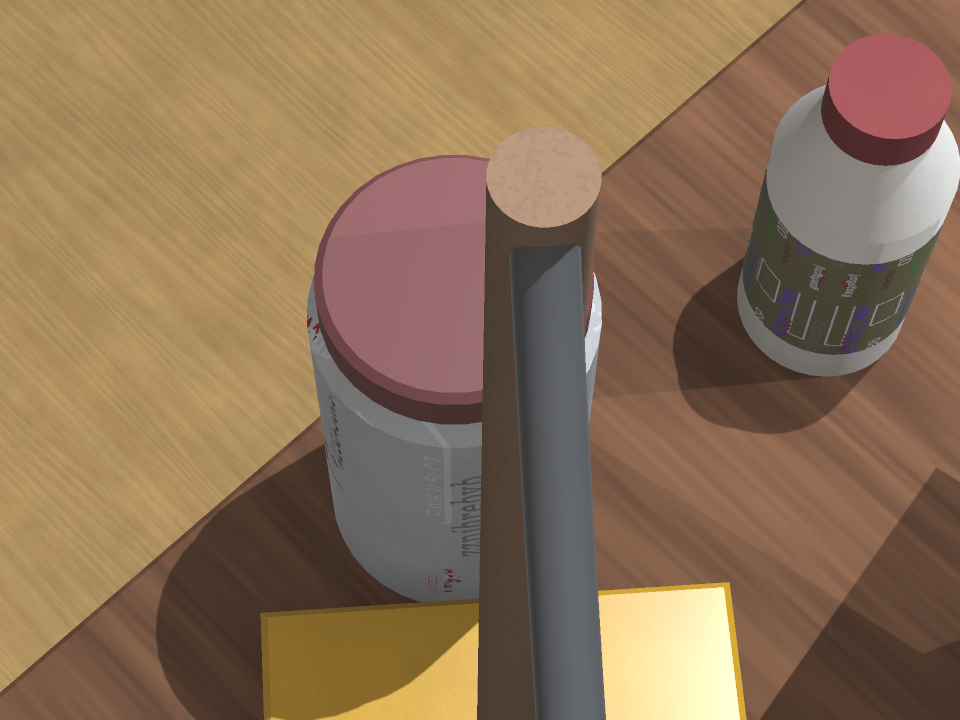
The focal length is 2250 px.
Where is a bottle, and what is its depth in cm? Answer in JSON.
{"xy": [850, 209], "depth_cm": 56.7}
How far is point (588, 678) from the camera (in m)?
0.325
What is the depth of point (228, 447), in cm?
142.3
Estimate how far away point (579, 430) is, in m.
0.324
